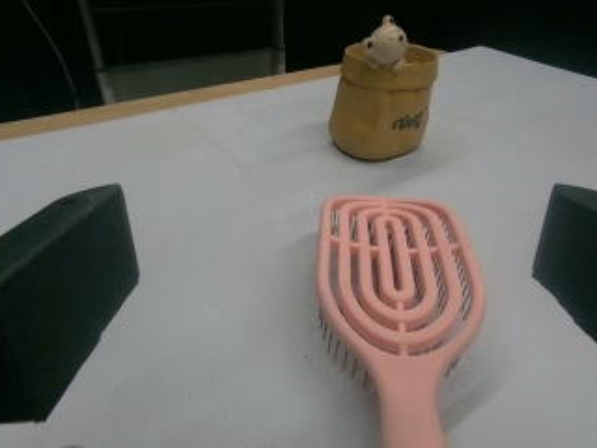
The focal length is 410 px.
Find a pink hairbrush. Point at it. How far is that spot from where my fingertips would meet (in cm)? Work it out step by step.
Where the fingertips would meet: at (333, 207), depth: about 10.8 cm
Pink hairbrush: at (402, 292), depth: about 17.5 cm
Forward = object depth - fingertip depth = 17.5 - 10.8 = 6.7 cm
Right of the fingertips: about 3.2 cm
Down from the fingertips: about 3.4 cm
Distance = sqrt(forward^2 + right^2 + down^2) = sqrt(6.7^2 + 3.2^2 + 3.4^2) = 8.2 cm
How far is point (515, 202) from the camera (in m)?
0.295
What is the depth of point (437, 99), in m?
0.468
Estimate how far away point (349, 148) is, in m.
0.335
